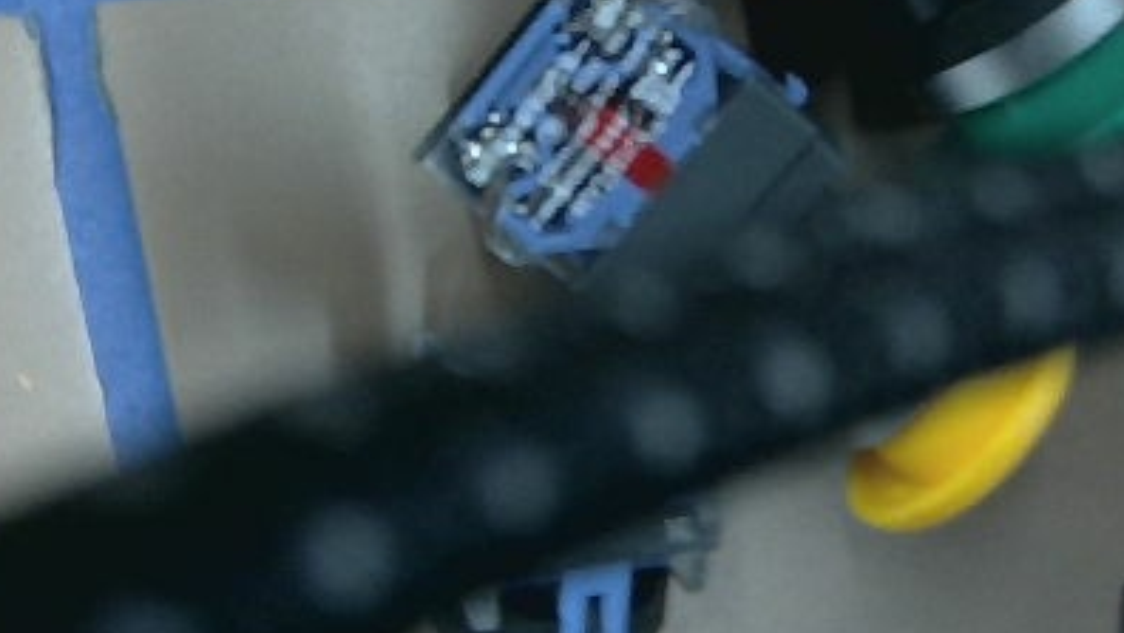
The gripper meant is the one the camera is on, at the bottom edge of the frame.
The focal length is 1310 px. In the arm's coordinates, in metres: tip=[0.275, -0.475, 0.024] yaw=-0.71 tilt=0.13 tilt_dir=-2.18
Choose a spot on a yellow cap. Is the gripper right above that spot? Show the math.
Yellow cap: at (972, 438)
Spot straight below the gripper: (699, 582)
Offset right in the picture ~ 0.031 m
Offset up in the picture ~ 0.025 m
Picture right, in the arm's axes = (cos(yaw), sin(yaw)) = (cos(-0.71), sin(-0.71)) = (0.758, -0.652)
Picture up, in the arm's axes = (-sin(yaw), cos(yaw)) = (0.652, 0.758)
Move = offset right * picture right + offset up * picture up = 0.031 * (0.758, -0.652) + 0.025 * (0.652, 0.758) = (0.040, -0.001) m
Goal = tip + move = (0.275, -0.475) + (0.040, -0.001) = (0.315, -0.476) m
Distance to move = sqrt(0.040**2 + (-0.001)**2) = 0.040 m
Lined up (within 0.02 m)? 0.040 >= 0.02, so no
